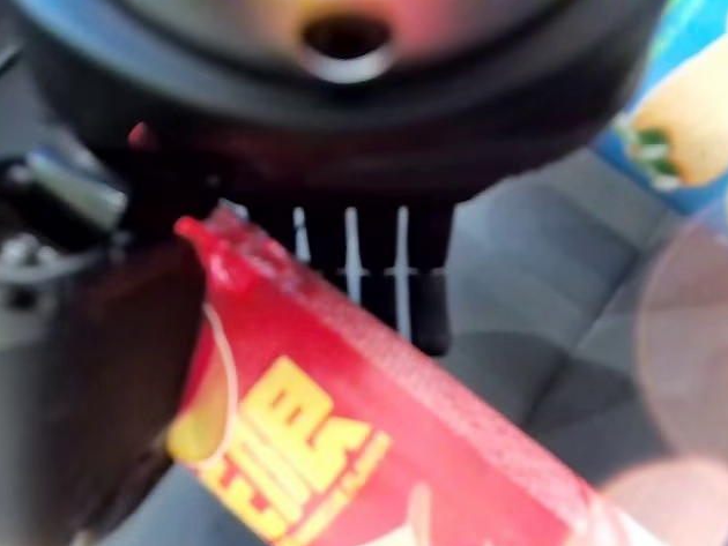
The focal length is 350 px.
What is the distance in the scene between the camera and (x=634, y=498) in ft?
0.487

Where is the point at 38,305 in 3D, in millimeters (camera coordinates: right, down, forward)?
(-50, 5, 53)

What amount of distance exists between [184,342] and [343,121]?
0.203 ft

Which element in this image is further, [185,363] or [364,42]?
[185,363]

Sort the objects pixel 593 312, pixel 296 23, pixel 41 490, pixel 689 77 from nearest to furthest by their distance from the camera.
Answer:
pixel 296 23 < pixel 41 490 < pixel 689 77 < pixel 593 312

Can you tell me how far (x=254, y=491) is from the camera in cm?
8.6

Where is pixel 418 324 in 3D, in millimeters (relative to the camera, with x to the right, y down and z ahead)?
(17, 16, 107)

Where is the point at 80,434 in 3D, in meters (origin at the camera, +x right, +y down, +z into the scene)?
(-0.054, 0.031, 0.065)

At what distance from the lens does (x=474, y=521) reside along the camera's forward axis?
0.080m

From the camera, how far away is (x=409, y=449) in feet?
0.271

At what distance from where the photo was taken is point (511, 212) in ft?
0.892

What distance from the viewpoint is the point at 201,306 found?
8.4cm

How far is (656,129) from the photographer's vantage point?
0.395 ft

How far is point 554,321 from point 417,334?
0.609 ft

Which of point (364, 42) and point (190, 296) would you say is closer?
point (364, 42)

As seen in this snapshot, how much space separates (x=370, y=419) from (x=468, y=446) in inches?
0.95

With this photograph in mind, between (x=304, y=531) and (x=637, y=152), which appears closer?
(x=304, y=531)

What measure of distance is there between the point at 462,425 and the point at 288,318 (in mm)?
50

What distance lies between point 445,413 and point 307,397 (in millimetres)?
34

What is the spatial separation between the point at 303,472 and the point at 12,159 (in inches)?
3.44

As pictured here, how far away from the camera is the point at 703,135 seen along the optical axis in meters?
0.116

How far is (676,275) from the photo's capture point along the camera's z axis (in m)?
0.206

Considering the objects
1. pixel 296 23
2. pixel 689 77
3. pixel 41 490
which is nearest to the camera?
pixel 296 23
